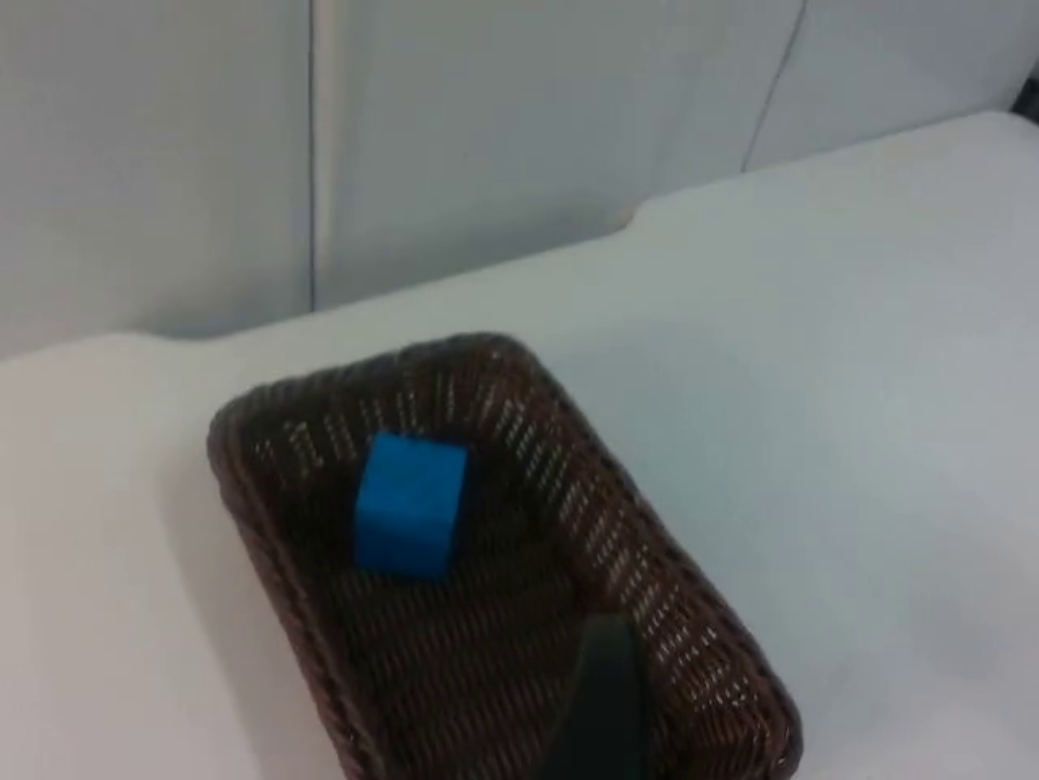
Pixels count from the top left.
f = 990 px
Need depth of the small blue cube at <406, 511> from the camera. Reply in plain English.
Looks like 484mm.
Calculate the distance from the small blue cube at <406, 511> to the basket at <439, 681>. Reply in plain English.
Close to 86mm.
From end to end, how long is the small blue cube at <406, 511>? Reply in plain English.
69mm.
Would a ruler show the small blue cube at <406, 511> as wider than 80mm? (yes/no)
no
